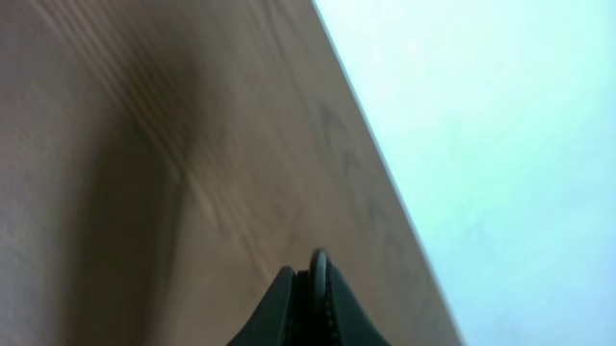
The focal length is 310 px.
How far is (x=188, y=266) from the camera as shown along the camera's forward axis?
0.320m

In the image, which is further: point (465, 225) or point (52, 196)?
point (465, 225)

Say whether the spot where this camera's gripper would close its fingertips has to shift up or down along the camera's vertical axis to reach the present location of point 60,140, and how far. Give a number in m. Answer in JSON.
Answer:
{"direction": "up", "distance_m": 0.060}

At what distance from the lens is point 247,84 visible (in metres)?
0.389

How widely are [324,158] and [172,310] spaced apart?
11.52 inches

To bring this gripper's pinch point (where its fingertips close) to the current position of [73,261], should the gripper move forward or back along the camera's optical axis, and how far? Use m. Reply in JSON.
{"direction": "forward", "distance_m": 0.153}

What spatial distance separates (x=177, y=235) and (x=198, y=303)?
0.076 meters

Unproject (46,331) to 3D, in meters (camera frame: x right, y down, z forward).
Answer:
(-0.200, 0.120, 0.235)

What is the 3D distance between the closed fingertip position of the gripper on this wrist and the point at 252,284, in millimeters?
308

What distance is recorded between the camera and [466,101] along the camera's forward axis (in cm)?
47.2

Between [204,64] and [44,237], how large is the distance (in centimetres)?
21.9

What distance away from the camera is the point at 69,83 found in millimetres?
253

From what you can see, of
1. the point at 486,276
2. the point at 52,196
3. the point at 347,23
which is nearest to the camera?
the point at 52,196

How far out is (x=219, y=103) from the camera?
0.357 metres

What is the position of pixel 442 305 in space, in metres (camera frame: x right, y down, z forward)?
(0.352, 0.352, 0.829)

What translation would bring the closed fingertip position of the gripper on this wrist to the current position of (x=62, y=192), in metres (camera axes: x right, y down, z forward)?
(-0.196, -0.018, 0.151)

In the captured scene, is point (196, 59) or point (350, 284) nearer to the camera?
point (196, 59)

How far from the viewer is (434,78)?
475mm

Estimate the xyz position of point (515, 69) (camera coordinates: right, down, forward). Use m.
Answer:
(0.274, -0.139, 0.413)

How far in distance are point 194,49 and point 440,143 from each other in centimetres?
41.5

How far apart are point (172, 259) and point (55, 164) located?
12.9 centimetres

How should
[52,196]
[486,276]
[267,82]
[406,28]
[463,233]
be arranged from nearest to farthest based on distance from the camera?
1. [52,196]
2. [267,82]
3. [406,28]
4. [463,233]
5. [486,276]

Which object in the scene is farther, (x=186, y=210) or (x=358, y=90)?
(x=358, y=90)

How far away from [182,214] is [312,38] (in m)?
0.331

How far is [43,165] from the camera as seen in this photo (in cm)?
23.8

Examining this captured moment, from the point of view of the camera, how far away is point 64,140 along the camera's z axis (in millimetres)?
248

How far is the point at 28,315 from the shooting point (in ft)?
0.748
